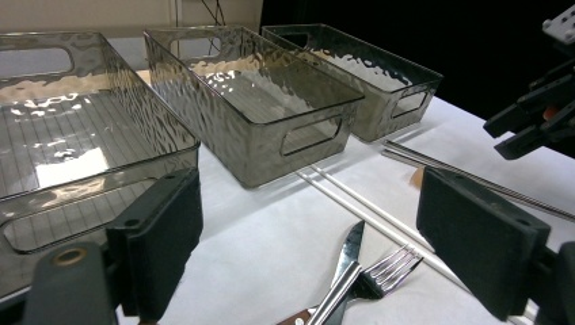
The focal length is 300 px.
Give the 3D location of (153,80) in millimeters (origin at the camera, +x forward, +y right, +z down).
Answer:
(403, -183, -114)

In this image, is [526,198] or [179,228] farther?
[526,198]

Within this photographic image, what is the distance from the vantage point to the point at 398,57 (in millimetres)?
478

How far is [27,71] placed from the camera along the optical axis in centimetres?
32.9

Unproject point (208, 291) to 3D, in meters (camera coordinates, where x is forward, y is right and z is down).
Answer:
(0.206, -0.056, 0.091)

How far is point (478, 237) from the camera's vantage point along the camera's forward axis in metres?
0.073

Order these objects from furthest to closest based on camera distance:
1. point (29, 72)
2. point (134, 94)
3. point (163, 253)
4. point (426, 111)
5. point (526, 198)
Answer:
1. point (426, 111)
2. point (526, 198)
3. point (29, 72)
4. point (134, 94)
5. point (163, 253)

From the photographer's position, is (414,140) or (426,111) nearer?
(414,140)

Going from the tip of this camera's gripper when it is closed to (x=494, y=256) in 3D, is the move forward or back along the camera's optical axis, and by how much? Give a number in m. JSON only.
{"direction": "back", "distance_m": 0.045}

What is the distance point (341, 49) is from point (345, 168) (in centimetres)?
30.7

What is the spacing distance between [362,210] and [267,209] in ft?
0.315

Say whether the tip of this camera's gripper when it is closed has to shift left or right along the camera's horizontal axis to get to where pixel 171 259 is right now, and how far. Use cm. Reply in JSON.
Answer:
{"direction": "left", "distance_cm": 3.7}

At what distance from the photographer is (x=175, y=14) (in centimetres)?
85.3

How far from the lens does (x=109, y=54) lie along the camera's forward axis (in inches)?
13.28

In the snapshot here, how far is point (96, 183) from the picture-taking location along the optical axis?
174 mm

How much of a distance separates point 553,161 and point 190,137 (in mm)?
522

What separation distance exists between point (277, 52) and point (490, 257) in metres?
0.399

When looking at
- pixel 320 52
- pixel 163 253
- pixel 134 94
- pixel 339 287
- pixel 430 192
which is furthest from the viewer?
pixel 320 52

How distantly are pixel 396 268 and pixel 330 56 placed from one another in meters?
0.449

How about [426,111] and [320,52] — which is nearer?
[426,111]

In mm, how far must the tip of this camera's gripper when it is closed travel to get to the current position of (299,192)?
189

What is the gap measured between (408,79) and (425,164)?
16.8cm

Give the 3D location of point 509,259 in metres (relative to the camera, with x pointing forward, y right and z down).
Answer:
(0.065, 0.049, 0.021)

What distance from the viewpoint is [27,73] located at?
330 mm

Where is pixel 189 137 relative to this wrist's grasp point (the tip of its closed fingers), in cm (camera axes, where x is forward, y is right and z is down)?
(11.2, -8.5, -2.7)

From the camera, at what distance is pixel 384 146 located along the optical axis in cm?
39.7

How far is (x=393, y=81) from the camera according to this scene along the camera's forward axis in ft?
1.622
